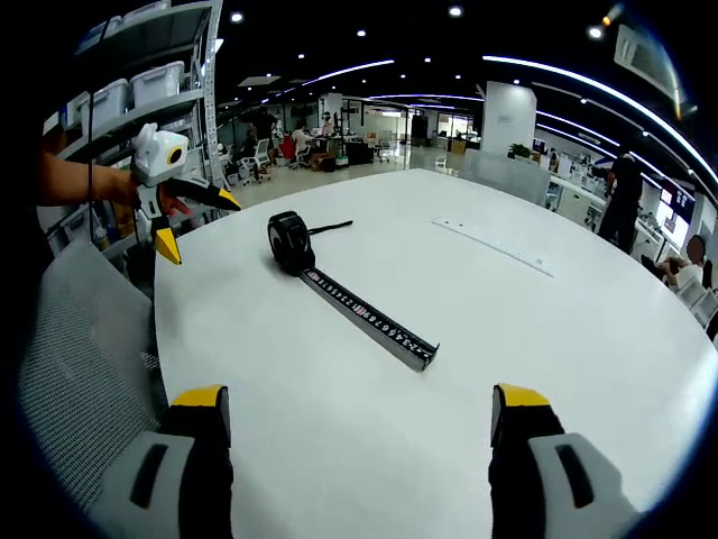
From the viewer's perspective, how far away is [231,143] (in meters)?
4.17

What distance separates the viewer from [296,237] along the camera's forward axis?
12.91 inches

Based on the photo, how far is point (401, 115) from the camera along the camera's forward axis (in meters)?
5.17

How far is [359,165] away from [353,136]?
90.8 cm

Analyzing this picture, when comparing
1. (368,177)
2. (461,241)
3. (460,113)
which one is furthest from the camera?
(460,113)

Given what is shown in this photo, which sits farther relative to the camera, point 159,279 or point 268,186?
point 268,186

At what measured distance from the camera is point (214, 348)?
0.23 metres

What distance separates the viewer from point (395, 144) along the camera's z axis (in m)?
5.20

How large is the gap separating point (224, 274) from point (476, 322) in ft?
1.28

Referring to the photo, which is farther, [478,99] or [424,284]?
[478,99]

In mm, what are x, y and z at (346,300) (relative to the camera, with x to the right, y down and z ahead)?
(-21, 28, 295)

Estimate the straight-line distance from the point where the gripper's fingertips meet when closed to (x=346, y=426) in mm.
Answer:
86

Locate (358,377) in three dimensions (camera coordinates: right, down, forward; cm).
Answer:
(-0.4, 9.8, 21.8)

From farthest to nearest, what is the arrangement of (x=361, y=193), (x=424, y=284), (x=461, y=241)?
(x=361, y=193), (x=461, y=241), (x=424, y=284)

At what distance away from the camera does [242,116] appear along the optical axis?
4180 mm

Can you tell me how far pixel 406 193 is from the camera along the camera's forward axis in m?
0.71

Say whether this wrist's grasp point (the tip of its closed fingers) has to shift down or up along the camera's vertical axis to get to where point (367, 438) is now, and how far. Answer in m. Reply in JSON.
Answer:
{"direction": "down", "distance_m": 0.073}

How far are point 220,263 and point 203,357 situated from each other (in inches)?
8.49

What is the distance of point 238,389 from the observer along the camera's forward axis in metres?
0.20

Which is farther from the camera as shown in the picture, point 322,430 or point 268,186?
point 268,186

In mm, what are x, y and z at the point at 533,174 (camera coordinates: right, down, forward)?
(775, -470, 800)

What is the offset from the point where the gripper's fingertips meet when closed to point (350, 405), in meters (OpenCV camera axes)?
(-0.015, 0.054, 0.068)

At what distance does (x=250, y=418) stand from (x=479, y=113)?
22.216ft

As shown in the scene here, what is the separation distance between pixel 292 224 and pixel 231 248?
0.632 ft

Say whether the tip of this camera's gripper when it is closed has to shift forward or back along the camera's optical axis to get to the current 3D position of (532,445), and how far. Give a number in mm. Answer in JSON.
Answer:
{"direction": "back", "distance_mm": 74}

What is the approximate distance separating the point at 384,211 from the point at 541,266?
0.39 metres

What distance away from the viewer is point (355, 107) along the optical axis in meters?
4.98
